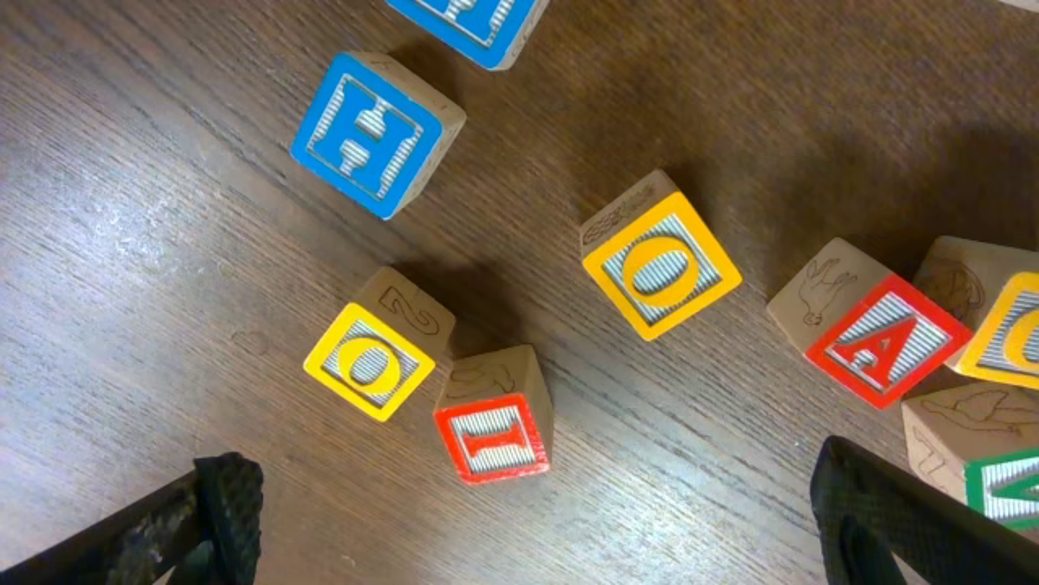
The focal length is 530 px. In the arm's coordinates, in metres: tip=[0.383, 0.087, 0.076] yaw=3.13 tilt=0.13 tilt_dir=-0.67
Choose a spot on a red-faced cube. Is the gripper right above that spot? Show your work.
Red-faced cube: pixel (492, 413)
Where the gripper would land: (544, 302)
Error right in the image ≈ -0.013 m
Error up in the image ≈ -0.024 m
Image right, in the arm's axes = (cos(yaw), sin(yaw)) = (cos(3.13), sin(3.13)) = (-1.000, 0.012)
Image up, in the arm's axes = (-sin(yaw), cos(yaw)) = (-0.012, -1.000)
Move = error right * image right + error up * image up = -0.013 * (-1.000, 0.012) + (-0.024) * (-0.012, -1.000) = (0.013, 0.024) m
Target = tip + move = (0.383, 0.087) + (0.013, 0.024) = (0.396, 0.111) m
Distance to move = sqrt(0.013^2 + 0.024^2) = 0.027 m
Lined up (within 0.02 m)? 0.027 >= 0.02, so no
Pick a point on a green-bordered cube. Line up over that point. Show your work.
Green-bordered cube: pixel (1000, 476)
Where the gripper would land: (544, 302)
Error right in the image ≈ 0.132 m
Error up in the image ≈ -0.034 m
Image right, in the arm's axes = (cos(yaw), sin(yaw)) = (cos(3.13), sin(3.13)) = (-1.000, 0.012)
Image up, in the arm's axes = (-sin(yaw), cos(yaw)) = (-0.012, -1.000)
Move = error right * image right + error up * image up = 0.132 * (-1.000, 0.012) + (-0.034) * (-0.012, -1.000) = (-0.132, 0.036) m
Target = tip + move = (0.383, 0.087) + (-0.132, 0.036) = (0.251, 0.123) m
Distance to move = sqrt((-0.132)^2 + 0.036^2) = 0.137 m
Lined up to begin with (within 0.02 m)? 0.137 >= 0.02, so no
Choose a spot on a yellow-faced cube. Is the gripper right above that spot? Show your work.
Yellow-faced cube: pixel (658, 265)
Where the gripper would land: (544, 302)
Error right in the image ≈ 0.031 m
Error up in the image ≈ 0.024 m
Image right, in the arm's axes = (cos(yaw), sin(yaw)) = (cos(3.13), sin(3.13)) = (-1.000, 0.012)
Image up, in the arm's axes = (-sin(yaw), cos(yaw)) = (-0.012, -1.000)
Move = error right * image right + error up * image up = 0.031 * (-1.000, 0.012) + 0.024 * (-0.012, -1.000) = (-0.031, -0.024) m
Target = tip + move = (0.383, 0.087) + (-0.031, -0.024) = (0.352, 0.063) m
Distance to move = sqrt((-0.031)^2 + (-0.024)^2) = 0.039 m
Lined up (within 0.02 m)? 0.039 >= 0.02, so no
